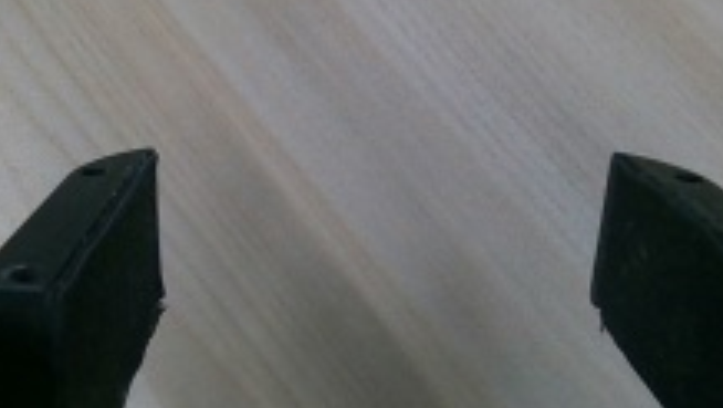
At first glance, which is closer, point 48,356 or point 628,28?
point 48,356

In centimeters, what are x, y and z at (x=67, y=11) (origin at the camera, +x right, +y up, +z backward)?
(-6.1, 4.0, -14.2)

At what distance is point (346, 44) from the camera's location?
0.477 ft

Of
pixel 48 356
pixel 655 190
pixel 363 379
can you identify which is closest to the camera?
pixel 48 356

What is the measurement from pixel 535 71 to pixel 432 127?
2.5 centimetres

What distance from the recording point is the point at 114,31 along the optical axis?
142 millimetres

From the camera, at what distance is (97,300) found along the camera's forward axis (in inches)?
2.88

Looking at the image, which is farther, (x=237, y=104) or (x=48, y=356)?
(x=237, y=104)

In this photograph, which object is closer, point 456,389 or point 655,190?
point 655,190

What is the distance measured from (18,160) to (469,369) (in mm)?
94

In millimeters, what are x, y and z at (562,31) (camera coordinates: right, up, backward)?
(41, 36, -150)

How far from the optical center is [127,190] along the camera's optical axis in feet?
0.274

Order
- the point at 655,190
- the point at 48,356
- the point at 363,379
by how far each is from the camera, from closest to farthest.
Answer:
the point at 48,356 → the point at 655,190 → the point at 363,379

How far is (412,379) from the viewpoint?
0.441 feet

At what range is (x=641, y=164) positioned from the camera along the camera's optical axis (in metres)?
0.096

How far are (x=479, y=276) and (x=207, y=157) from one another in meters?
0.057

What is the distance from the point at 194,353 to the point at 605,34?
0.104 meters

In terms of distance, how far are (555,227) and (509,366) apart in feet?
0.091

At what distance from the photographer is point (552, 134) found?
146 millimetres

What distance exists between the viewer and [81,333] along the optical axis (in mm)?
69

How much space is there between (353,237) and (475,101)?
37 millimetres

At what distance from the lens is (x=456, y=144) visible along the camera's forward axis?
144 millimetres

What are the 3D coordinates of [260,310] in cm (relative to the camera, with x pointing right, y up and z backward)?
(-1.9, -1.9, -13.4)
